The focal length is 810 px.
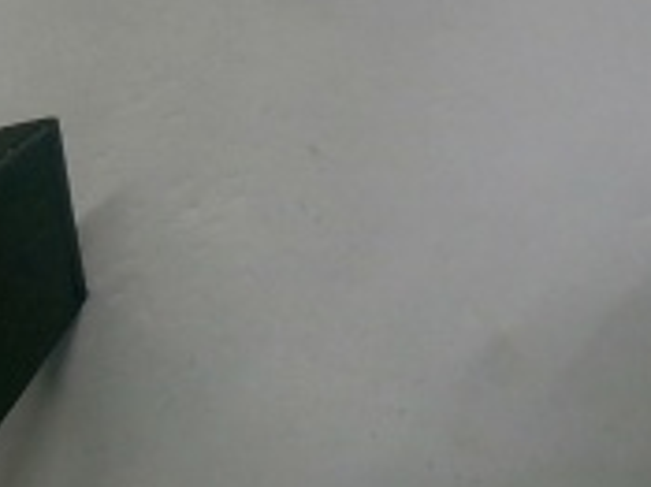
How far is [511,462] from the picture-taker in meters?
0.091

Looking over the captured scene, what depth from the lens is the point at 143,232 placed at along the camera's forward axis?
10.3 centimetres

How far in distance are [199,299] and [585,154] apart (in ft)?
0.172

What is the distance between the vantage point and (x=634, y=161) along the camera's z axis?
102 mm

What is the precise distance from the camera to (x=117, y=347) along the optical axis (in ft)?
0.324

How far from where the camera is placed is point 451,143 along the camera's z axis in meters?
0.104

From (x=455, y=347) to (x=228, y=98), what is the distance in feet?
0.146

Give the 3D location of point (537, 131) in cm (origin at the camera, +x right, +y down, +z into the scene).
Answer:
(2.8, -1.5, 10.4)

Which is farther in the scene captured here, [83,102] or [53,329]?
[83,102]

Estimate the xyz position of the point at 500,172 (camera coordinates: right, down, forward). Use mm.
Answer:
(23, -9, 103)

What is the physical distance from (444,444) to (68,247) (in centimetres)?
4.6

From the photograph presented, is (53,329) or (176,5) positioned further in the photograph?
(176,5)

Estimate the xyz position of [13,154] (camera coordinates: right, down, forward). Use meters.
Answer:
(-0.029, -0.008, 0.078)

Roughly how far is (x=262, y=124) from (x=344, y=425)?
4.0cm

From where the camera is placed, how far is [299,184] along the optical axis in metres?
0.104

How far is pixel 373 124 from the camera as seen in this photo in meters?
0.106

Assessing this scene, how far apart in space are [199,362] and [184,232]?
16 millimetres

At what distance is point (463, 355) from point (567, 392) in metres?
0.013

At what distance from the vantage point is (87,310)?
0.101 m

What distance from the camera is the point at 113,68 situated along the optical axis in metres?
0.111
